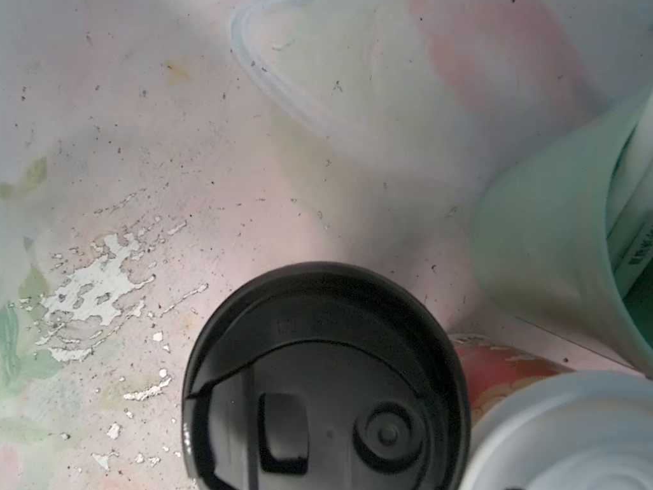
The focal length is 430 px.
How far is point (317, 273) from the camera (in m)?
0.12
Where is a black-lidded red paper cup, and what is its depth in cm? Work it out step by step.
Location: (324, 413)
Edges: (182, 416), (468, 416)
Size in pixels = 468 - 182 = 286 px
True size ≈ 7.9 cm
Distance from the camera = focal length * true size / size in pixels = 430 * 7.9 / 286 = 11.9 cm
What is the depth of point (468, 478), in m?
0.13
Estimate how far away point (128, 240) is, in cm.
32.4
